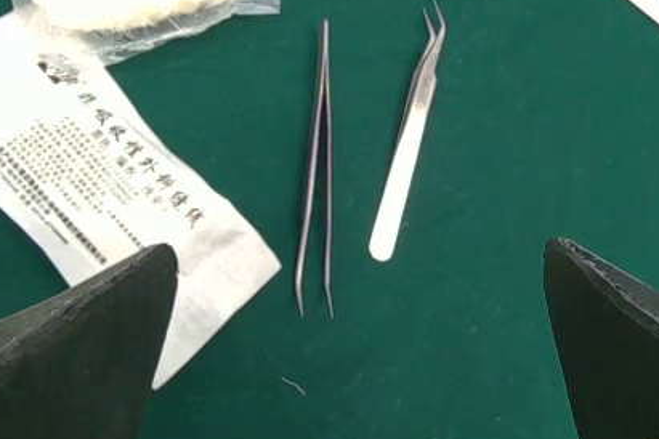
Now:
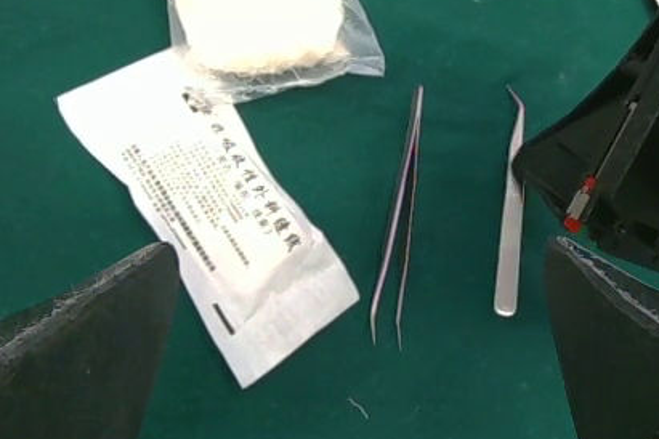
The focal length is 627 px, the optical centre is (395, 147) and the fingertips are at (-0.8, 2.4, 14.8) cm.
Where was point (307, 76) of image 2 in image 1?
[187, 24]
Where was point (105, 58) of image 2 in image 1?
out of view
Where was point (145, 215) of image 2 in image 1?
[9, 212]
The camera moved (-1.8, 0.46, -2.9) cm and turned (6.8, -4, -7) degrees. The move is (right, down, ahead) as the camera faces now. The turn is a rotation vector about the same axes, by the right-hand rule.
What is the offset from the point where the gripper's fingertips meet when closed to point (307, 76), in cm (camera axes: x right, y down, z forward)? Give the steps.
Match in image 1: (187, 24)
Lens distortion: small
Without the rotation = (187, 24) rotated by (-6.8, 4, 7) degrees = (249, 81)
Parallax in x = 249 - 307 = -58 px
Pixels from centre = 249 - 395 = -146 px
Depth = (focal length · move right - pixels from centre · move ahead) / parallax = (627 · (-1.8) - (-146) · (-2.9)) / (-58) = (-1128.6 - 423.4) / (-58) = -1552 / (-58) = 26.8 cm
Right of the camera = (x - centre x) · depth / focal length = (307 - 395) · 26.8 / 627 = -3.8 cm
Down from the camera = (y - centre y) · depth / focal length = (76 - 147) · 26.8 / 627 = -3.0 cm
Offset = (right, down, depth) - fingertips = (-3.8, -3.0, 26.8) - (-0.8, 2.4, 14.8) = (-3.0, -5.4, 12.0) cm
Would the fingertips close on that exact spot? no
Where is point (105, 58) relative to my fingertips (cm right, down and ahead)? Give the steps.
Match in image 1: out of view, so can't triangulate
Depth ≈ 24.6 cm
Right of the camera = (x - centre x) · depth / focal length = (105 - 395) · 24.6 / 627 = -11.4 cm
Down from the camera = (y - centre y) · depth / focal length = (58 - 147) · 24.6 / 627 = -3.5 cm
Offset = (right, down, depth) - fingertips = (-11.4, -3.5, 24.6) - (-0.8, 2.4, 14.8) = (-10.6, -5.9, 9.8) cm
Would the fingertips close on that exact spot? no
